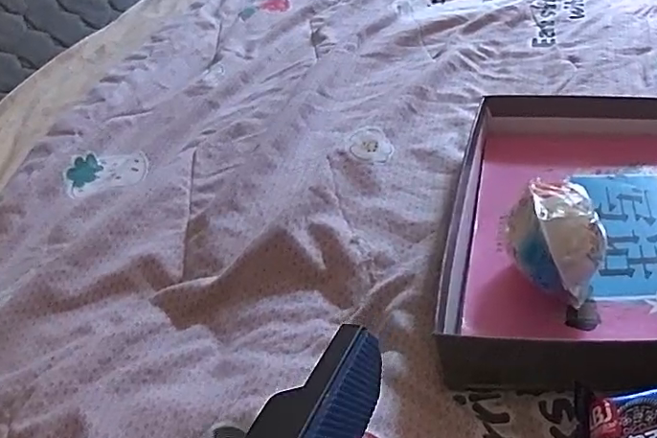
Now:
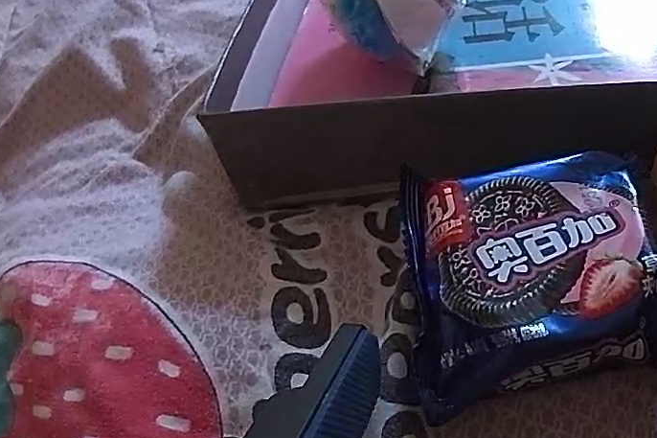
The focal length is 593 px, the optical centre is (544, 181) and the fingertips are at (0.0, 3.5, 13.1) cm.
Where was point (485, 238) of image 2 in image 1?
[628, 434]
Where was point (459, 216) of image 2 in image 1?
[613, 421]
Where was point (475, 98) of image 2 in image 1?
[621, 343]
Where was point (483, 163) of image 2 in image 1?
[625, 384]
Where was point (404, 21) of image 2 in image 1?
[570, 276]
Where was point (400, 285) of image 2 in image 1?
out of view
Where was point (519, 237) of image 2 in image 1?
[646, 435]
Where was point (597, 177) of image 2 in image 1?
out of view
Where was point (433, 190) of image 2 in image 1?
[597, 402]
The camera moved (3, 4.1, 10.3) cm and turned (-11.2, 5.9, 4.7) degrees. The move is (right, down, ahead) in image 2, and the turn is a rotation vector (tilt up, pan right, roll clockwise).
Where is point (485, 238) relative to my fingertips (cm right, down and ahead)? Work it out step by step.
In image 1: (628, 434)
Lens distortion: too large to triangulate
Depth by eye ≈ 13.4 cm
Right of the camera = (x - centre x) * depth / focal length = (485 - 544) * 13.4 / 593 = -1.3 cm
Down from the camera = (y - centre y) * depth / focal length = (238 - 181) * 13.4 / 593 = 1.3 cm
From the fingertips = (right, down, depth) - fingertips = (-1.3, 1.3, 13.4) - (0.0, 3.5, 13.1) = (-1.3, -2.2, 0.3) cm
If I closed now, would that point be between the fingertips? no
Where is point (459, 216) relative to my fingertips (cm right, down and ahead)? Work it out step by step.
In image 1: (613, 421)
Lens distortion: too large to triangulate
Depth by eye ≈ 13.7 cm
Right of the camera = (x - centre x) * depth / focal length = (459 - 544) * 13.7 / 593 = -2.0 cm
Down from the camera = (y - centre y) * depth / focal length = (216 - 181) * 13.7 / 593 = 0.8 cm
From the fingertips = (right, down, depth) - fingertips = (-2.0, 0.8, 13.7) - (0.0, 3.5, 13.1) = (-2.0, -2.7, 0.6) cm
If I closed now, would that point be between the fingertips? no
